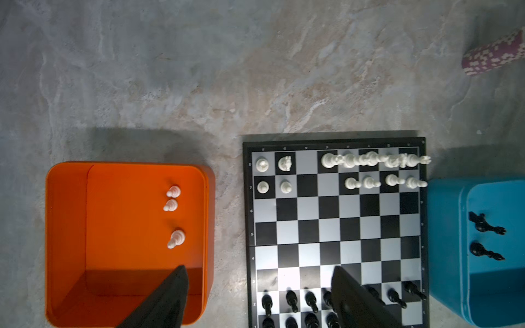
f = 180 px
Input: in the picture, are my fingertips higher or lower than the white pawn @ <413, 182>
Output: lower
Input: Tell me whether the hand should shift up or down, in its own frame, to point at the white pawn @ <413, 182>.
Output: down
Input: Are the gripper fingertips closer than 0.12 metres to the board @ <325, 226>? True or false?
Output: false
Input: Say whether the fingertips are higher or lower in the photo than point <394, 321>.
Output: higher
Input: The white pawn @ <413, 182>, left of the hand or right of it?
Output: right
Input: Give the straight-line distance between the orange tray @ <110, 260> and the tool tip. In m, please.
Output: 0.291
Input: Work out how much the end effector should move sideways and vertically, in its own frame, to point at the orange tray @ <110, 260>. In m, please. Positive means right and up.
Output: (-0.216, -0.147)
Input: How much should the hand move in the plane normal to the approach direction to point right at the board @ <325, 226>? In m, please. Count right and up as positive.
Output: (0.102, -0.108)
